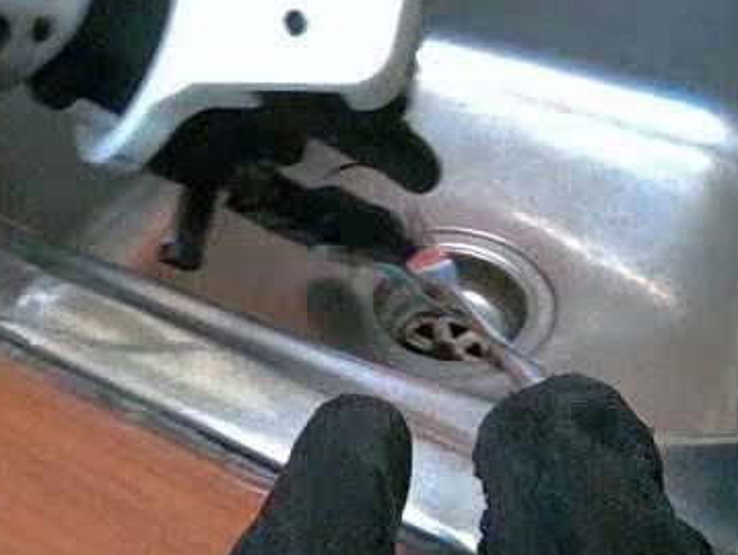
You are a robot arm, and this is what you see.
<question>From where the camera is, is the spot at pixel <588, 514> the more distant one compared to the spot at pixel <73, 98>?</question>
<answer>No</answer>
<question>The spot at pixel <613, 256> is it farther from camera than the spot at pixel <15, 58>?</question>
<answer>Yes</answer>
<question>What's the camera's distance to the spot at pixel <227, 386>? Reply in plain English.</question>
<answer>Somewhere near 167 mm.</answer>
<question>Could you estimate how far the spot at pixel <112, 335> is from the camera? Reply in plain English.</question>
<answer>178 mm, roughly.</answer>
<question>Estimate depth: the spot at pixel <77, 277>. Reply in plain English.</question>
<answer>That's 192 mm.</answer>
